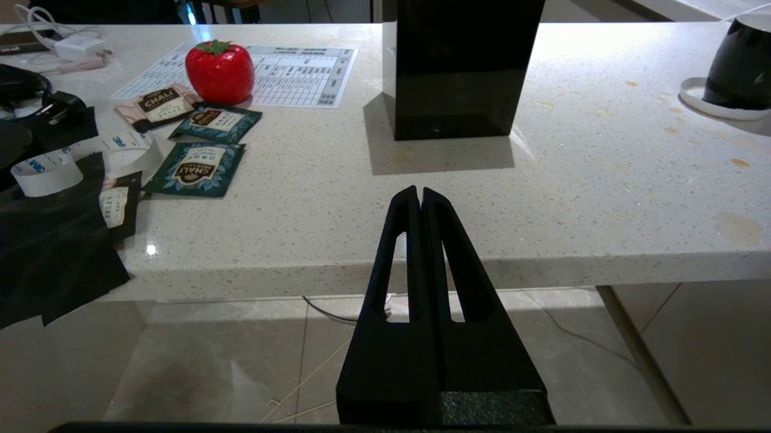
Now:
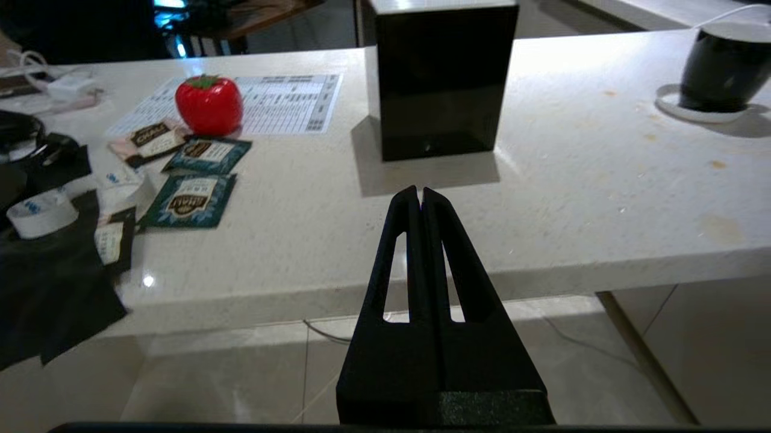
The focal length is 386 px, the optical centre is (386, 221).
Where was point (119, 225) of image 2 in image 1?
[124, 189]
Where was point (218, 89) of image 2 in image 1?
[229, 56]
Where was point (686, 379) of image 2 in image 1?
[681, 378]
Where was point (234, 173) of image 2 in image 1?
[242, 143]
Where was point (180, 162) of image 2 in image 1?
[188, 129]
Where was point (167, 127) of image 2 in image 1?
[176, 93]
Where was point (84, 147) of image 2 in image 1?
[91, 108]
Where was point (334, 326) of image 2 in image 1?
[334, 305]
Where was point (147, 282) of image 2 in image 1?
[151, 249]
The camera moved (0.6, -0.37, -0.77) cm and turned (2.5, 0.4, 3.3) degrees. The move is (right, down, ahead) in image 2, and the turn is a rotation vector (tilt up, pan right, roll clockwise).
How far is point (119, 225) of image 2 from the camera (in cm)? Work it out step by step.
Same point in image 1: (124, 189)
Lens distortion: small
With the camera's turn undone = (124, 189) rotated by (-2.5, -0.4, -3.3) degrees = (120, 221)
Parallax in y = 221 - 225 = -4 px, too small to triangulate
Estimated depth ~ 36.5 cm
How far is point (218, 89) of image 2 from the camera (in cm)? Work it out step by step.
Same point in image 1: (229, 56)
Lens distortion: small
With the camera's turn undone = (229, 56) rotated by (-2.5, -0.4, -3.3) degrees = (220, 84)
Parallax in y = 84 - 89 = -5 px, too small to triangulate
Estimated depth ~ 47.8 cm
